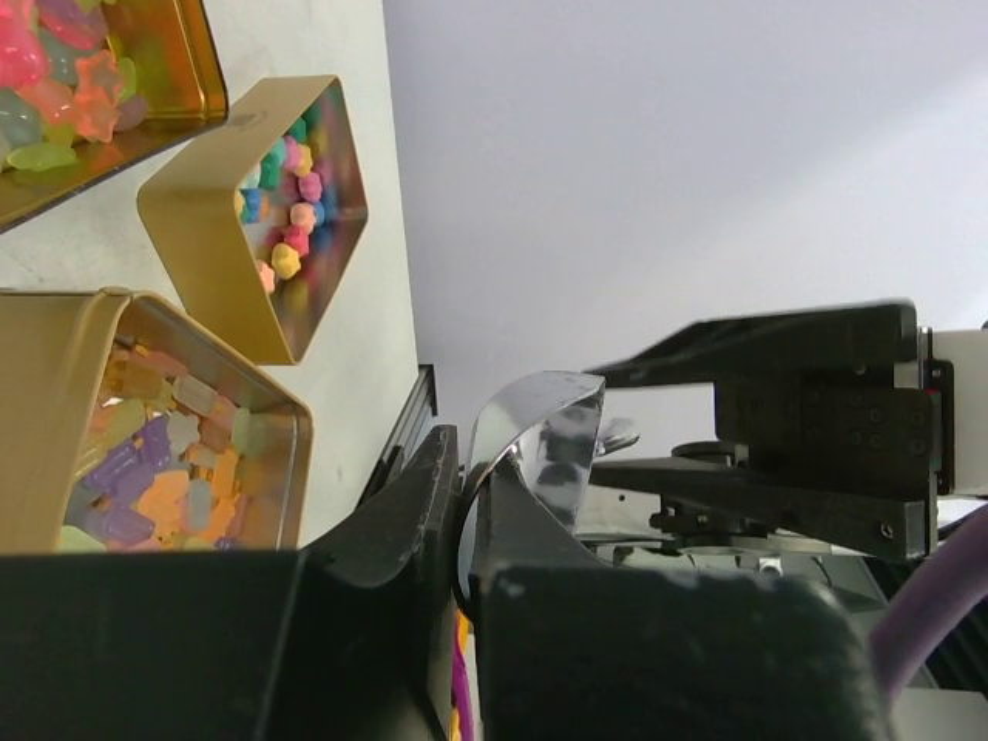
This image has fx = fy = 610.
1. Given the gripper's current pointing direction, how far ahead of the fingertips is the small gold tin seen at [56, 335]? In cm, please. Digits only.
5.3
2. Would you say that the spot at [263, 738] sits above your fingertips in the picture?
no
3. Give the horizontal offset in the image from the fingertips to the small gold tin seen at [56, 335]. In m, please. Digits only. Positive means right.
-0.140
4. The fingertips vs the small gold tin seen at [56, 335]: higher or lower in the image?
lower
